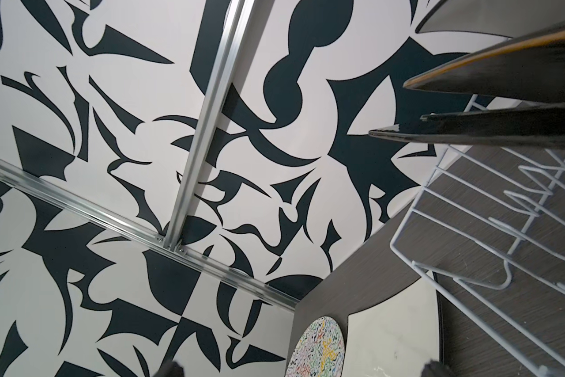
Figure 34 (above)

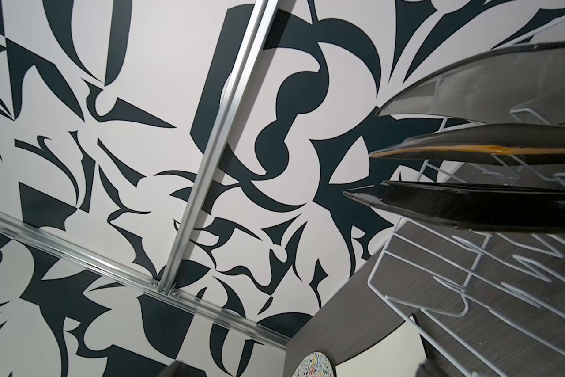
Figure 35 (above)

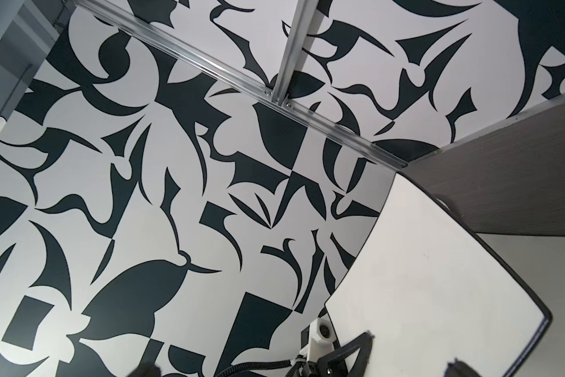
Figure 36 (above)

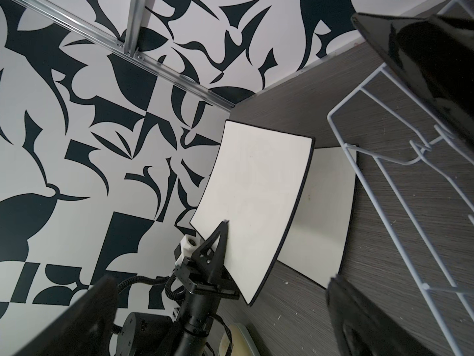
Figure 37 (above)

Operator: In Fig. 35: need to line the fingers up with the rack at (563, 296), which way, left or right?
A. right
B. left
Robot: A
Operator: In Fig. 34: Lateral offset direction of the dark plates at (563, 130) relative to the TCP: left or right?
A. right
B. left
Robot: A
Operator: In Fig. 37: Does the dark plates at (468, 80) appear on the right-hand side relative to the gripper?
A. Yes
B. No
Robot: A
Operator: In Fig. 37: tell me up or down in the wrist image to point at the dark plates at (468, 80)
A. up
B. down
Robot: A
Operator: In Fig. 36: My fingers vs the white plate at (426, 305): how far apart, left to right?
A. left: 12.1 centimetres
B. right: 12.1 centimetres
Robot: B
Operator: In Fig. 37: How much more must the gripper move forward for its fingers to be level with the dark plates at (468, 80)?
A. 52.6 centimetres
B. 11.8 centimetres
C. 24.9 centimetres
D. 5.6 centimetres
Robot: D
